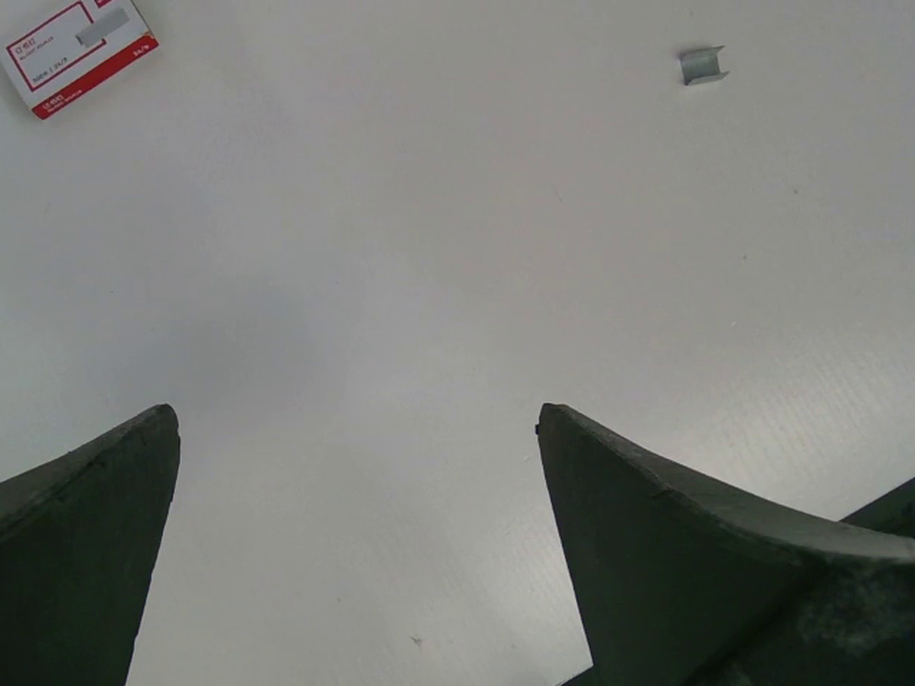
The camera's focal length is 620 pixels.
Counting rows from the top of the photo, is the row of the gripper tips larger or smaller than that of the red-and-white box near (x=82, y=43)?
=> The row number is larger for the gripper tips.
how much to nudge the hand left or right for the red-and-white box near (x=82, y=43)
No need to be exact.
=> 131 mm left to line up with the red-and-white box.
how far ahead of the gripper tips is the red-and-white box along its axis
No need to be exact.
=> 213 mm along the approach axis.
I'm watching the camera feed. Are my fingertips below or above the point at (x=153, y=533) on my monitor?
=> In the image, the fingertips are above the point at (x=153, y=533).
